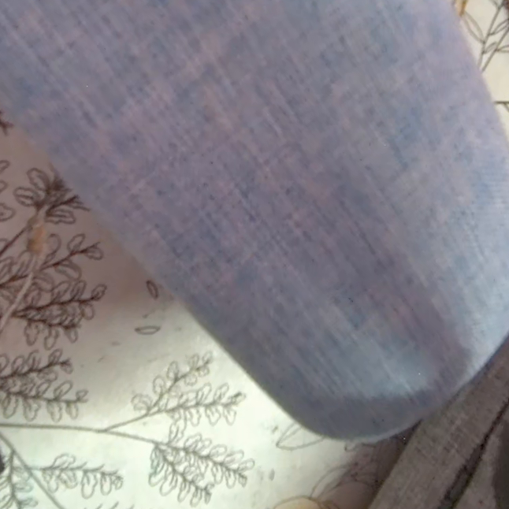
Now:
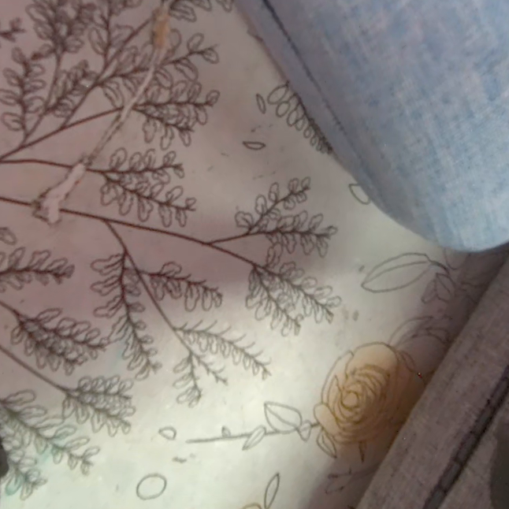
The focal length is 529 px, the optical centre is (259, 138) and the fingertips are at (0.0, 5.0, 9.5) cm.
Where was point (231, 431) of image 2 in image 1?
out of view
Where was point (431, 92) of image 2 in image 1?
[289, 329]
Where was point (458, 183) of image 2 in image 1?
[335, 398]
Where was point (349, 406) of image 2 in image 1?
out of view
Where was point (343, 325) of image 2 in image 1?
[259, 486]
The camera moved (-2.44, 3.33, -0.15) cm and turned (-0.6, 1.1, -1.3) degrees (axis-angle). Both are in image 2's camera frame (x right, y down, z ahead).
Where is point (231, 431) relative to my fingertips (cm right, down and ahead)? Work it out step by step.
Match in image 1: out of view, so can't triangulate
Depth ≈ 11.9 cm
Right of the camera ≈ -0.6 cm
Down from the camera ≈ 6.2 cm
Offset = (right, down, depth) − fingertips = (-0.6, 6.2, 11.9) − (0.0, 5.0, 9.5) = (-0.6, 1.2, 2.4) cm
Would the fingertips close on that exact spot? no
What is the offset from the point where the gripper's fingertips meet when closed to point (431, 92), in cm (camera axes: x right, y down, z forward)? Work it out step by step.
Match in image 1: (289, 329)
Lens distortion: small
With the camera's turn undone = (289, 329) rotated by (0.6, -1.1, 1.3) degrees = (274, 323)
Parallax in y = 323 − 92 = 231 px
Pixels from centre = 323 − 138 = 185 px
Depth = (focal length × move down − pixels from centre × move ahead) / parallax = (529 × 3.33 − 185 × (-0.15)) / 231 = (1761.57 − (-27.75)) / 231 = 1789.32 / 231 = 7.7 cm
Right of the camera = (x − centre x) × depth / focal length = (431 − 259) × 7.7 / 529 = 2.5 cm
Down from the camera = (y − centre y) × depth / focal length = (92 − 138) × 7.7 / 529 = -0.7 cm
Offset = (right, down, depth) − fingertips = (2.5, -0.7, 7.7) − (0.0, 5.0, 9.5) = (2.5, -5.7, -1.8) cm
Would the fingertips close on that exact spot? no
